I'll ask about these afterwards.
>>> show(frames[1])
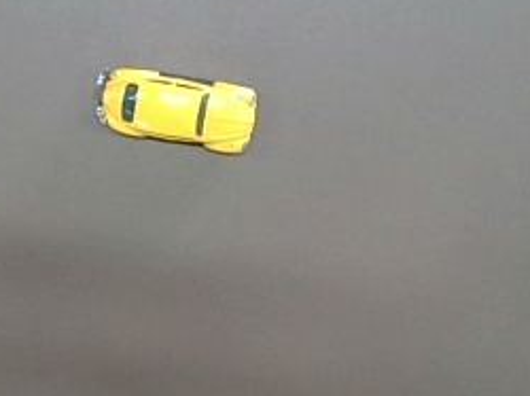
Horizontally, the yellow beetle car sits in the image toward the left.
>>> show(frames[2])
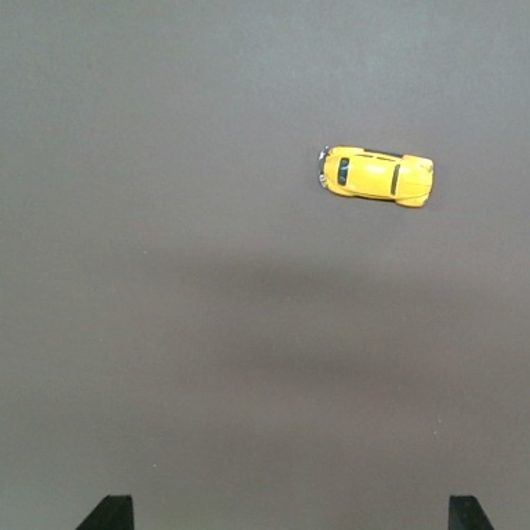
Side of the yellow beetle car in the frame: right.
